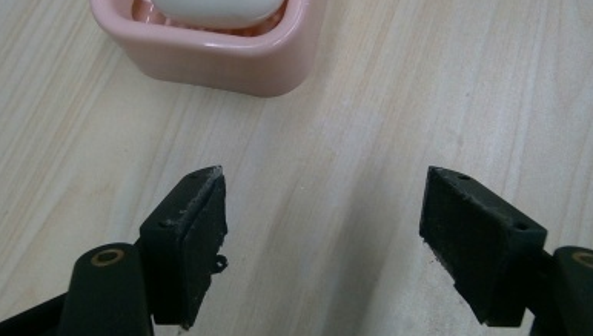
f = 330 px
Input: The surface at (427, 295) — depth? Use millimeters.
Output: 128
Input: The surface at (74, 49) — depth? Use millimeters.
Output: 158
Input: The dish near (215, 57) — depth? Use millimeters.
Output: 123
Input: The surface at (421, 278) — depth? Use millimeters.
Output: 129
Input: The surface at (500, 16) — depth? Use millimeters.
Output: 148
